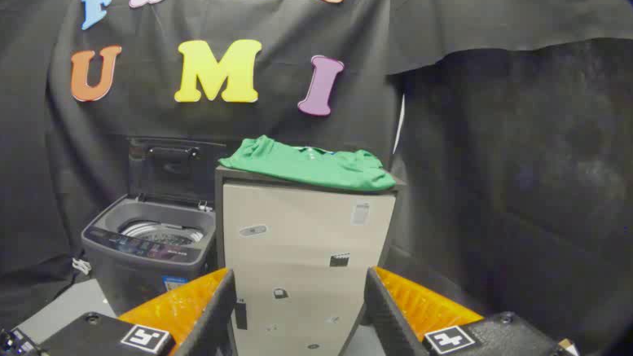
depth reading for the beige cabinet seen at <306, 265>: 51.2 centimetres
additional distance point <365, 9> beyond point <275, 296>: 41.3 centimetres
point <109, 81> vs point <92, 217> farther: Point <92, 217>
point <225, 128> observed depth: 100.7 centimetres
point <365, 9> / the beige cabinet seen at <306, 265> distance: 119.2 centimetres
